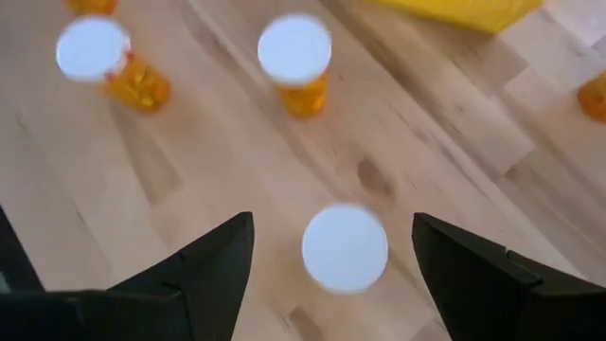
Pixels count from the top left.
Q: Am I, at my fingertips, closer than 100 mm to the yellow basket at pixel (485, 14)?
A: no
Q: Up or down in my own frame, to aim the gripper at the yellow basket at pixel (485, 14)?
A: up
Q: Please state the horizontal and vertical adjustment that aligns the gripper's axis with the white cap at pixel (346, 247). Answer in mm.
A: right: 9, down: 39
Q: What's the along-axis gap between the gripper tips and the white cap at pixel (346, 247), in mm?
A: 41
